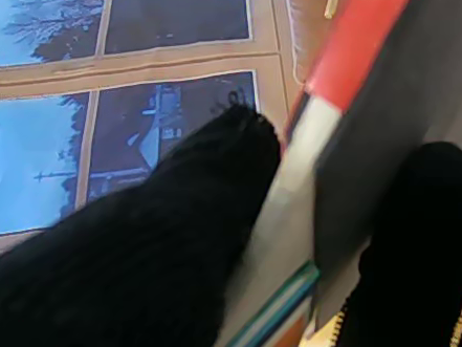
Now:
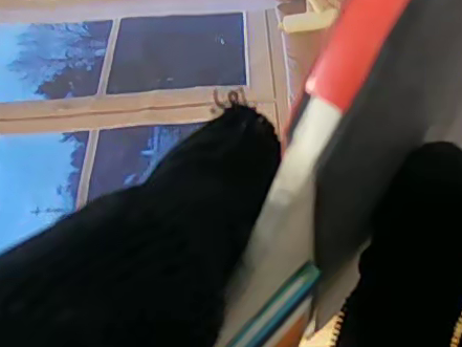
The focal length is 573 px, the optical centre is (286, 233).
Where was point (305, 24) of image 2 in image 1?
out of view
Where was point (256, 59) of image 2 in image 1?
[258, 11]
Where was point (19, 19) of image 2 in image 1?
out of view
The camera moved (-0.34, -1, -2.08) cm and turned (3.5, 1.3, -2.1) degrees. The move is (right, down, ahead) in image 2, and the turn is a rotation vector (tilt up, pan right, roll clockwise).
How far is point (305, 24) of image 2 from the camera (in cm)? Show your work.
Match in image 1: out of view, so can't triangulate
Depth by eye ≈ 64.9 cm
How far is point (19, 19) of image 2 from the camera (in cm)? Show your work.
Match in image 1: out of view, so can't triangulate
Depth by eye ≈ 100.9 cm
